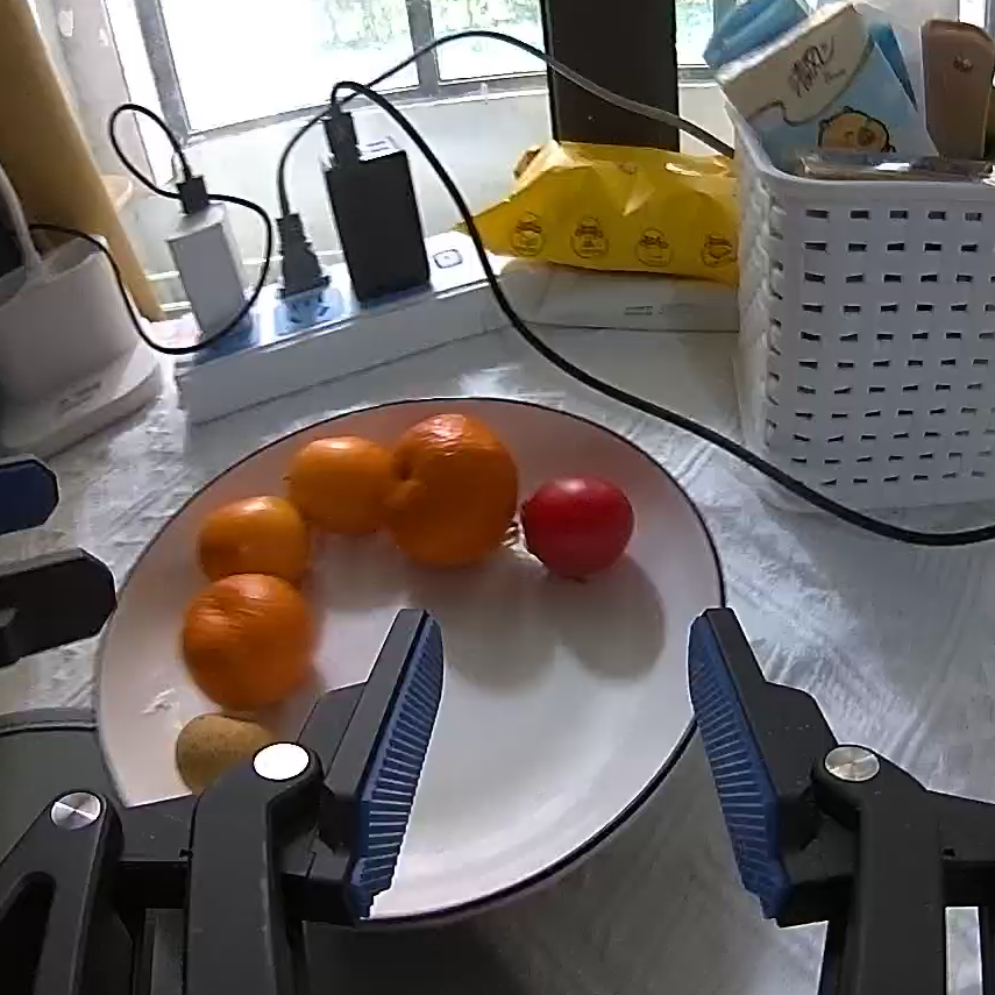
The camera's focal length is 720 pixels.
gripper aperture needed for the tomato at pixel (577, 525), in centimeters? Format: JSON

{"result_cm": 3.1}

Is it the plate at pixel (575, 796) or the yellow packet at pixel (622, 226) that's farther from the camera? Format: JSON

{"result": "yellow packet"}

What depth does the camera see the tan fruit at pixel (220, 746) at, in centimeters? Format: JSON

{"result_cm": 14.8}

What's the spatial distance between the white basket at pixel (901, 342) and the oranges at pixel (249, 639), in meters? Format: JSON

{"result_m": 0.191}

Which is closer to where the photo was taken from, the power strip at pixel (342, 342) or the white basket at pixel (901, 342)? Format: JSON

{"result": "white basket"}

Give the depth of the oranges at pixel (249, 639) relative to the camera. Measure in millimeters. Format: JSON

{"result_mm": 165}

